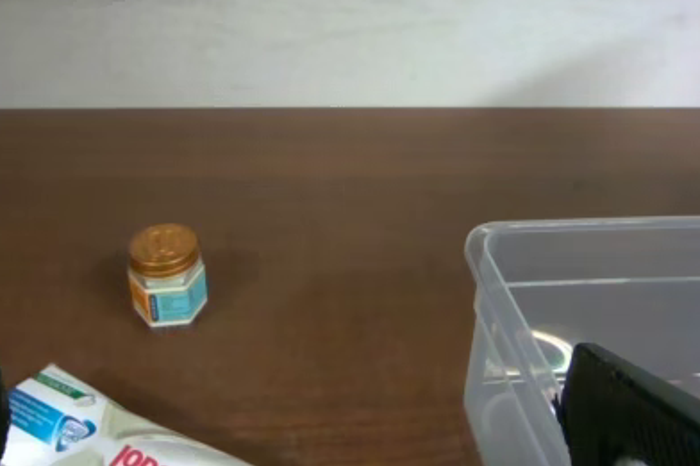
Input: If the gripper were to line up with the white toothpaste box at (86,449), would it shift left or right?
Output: left
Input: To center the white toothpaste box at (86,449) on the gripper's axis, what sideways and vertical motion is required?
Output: left 8.3 cm, down 13.5 cm
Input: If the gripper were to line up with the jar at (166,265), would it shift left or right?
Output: left
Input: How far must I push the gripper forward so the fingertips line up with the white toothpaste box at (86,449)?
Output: around 9.3 cm
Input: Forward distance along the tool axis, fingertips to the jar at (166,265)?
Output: around 19.8 cm
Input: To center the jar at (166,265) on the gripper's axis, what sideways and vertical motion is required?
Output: left 6.8 cm, down 11.5 cm
